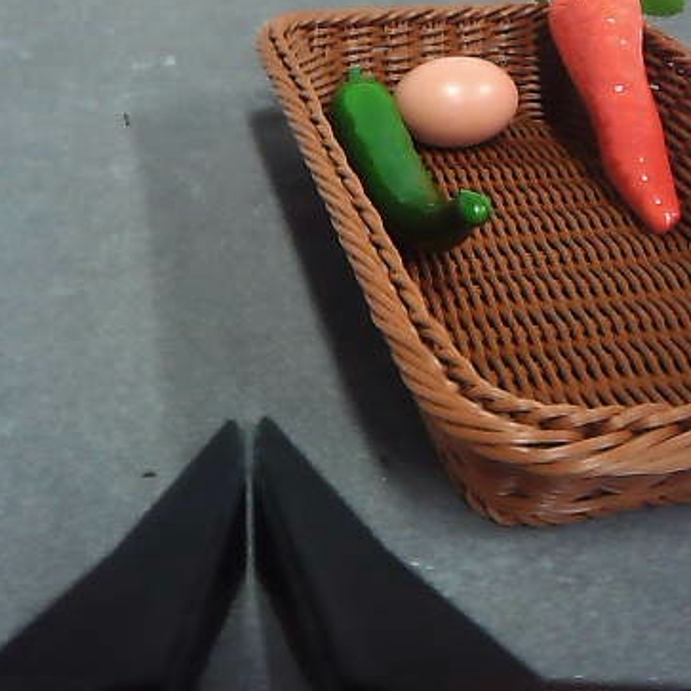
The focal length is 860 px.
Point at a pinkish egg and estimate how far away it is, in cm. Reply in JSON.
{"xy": [457, 101], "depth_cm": 41.0}
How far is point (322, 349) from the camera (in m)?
0.324
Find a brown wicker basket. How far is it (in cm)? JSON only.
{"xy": [598, 366], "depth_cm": 30.2}
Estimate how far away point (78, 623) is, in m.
0.074
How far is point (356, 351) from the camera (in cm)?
32.3
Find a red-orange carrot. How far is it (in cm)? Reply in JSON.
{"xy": [592, 10], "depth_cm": 41.1}
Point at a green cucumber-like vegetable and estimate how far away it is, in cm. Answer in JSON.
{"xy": [370, 124], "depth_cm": 38.7}
